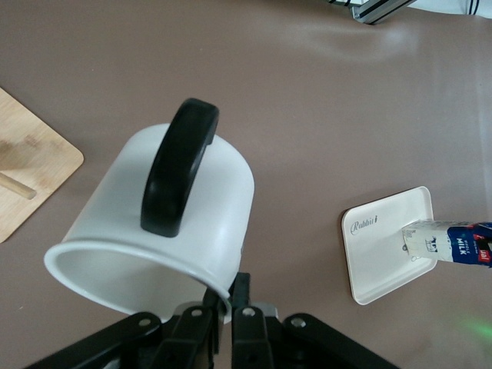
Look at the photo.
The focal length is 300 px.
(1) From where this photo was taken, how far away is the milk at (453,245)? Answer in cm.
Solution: 62.5 cm.
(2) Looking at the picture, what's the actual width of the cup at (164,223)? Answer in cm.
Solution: 8.2 cm.
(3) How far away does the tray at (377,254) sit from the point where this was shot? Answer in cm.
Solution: 69.3 cm.
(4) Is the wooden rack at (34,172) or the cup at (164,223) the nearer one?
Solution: The cup.
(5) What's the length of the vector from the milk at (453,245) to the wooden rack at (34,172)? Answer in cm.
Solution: 77.1 cm.
